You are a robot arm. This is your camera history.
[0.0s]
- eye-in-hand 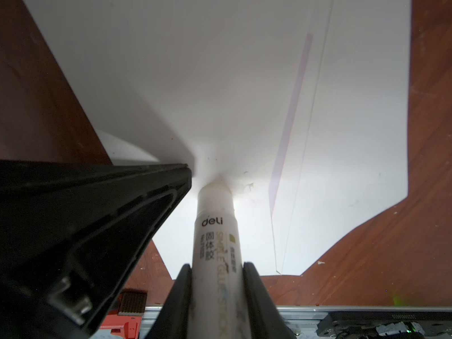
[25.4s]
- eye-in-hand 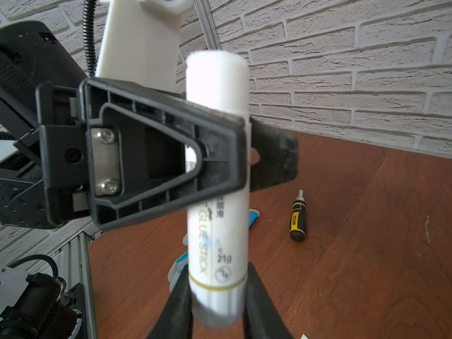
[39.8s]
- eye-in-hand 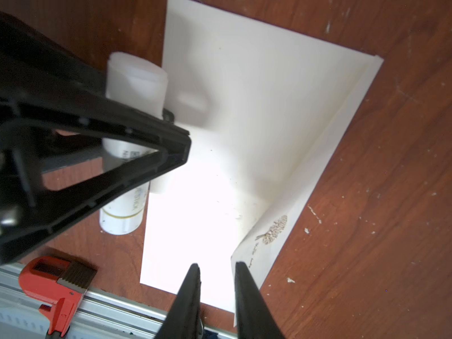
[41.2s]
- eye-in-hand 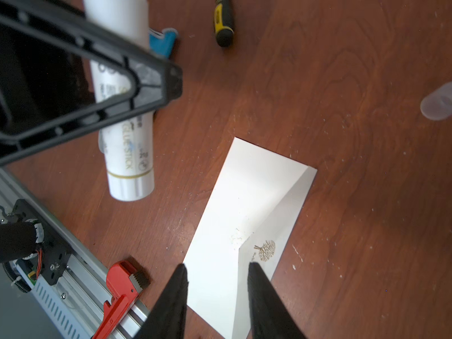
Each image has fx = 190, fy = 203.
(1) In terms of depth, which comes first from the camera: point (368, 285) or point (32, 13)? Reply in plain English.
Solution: That's point (32, 13).
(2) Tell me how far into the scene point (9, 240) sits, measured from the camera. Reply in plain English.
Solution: Roughly 30.2 centimeters from the viewpoint.
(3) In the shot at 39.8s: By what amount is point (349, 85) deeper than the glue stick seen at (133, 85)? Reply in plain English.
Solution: Estimated 3.1 centimeters.
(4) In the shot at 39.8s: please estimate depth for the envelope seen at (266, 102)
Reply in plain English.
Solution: Looks like 10.9 centimeters.
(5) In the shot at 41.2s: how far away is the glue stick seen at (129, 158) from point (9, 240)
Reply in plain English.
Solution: 39.2 centimeters
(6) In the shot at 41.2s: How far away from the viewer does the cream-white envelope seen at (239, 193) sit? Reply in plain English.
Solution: Somewhere near 25.3 centimeters.
